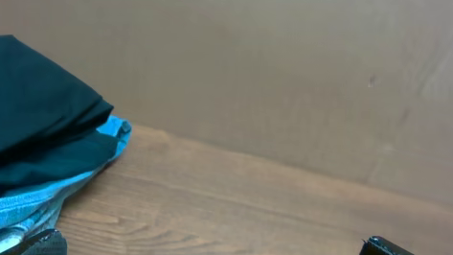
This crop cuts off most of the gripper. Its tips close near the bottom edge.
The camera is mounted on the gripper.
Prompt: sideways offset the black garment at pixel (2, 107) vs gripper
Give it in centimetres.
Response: Estimate: 19.9 centimetres left.

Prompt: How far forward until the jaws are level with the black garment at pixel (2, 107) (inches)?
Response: About 7.9 inches, forward only.

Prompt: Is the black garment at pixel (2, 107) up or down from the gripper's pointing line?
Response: The gripper should go down.

